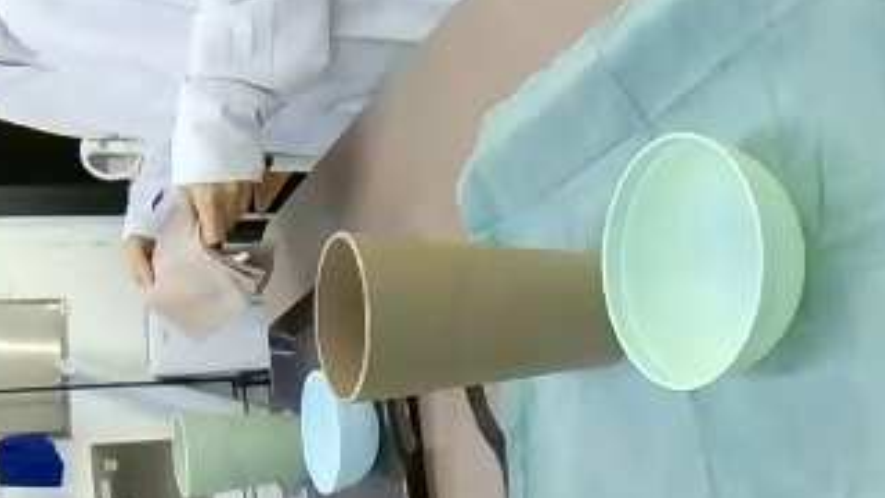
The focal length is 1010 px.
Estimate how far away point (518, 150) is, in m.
0.633
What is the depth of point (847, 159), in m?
0.418
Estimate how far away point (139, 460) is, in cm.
411.3
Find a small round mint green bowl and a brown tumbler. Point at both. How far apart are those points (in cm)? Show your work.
Small round mint green bowl: pixel (703, 239), depth: about 48.6 cm
Brown tumbler: pixel (413, 314), depth: about 47.6 cm
Gap in the image plane: about 14.5 cm
Depth gap = 48.6 - 47.6 = 1.0 cm
Total distance = sqrt(gap in the image plane^2 + depth gap^2) = sqrt(14.5^2 + 1.0^2) = 14.5 cm
